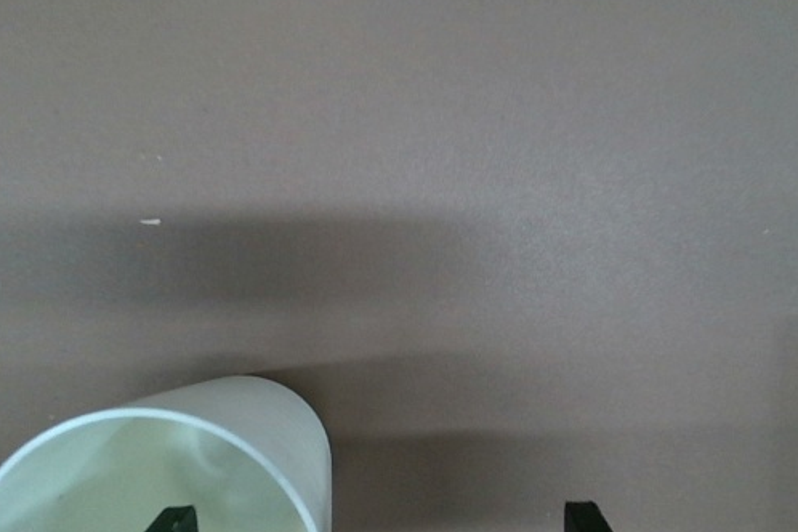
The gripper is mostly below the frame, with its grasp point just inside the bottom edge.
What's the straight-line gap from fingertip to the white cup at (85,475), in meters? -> 0.076 m.
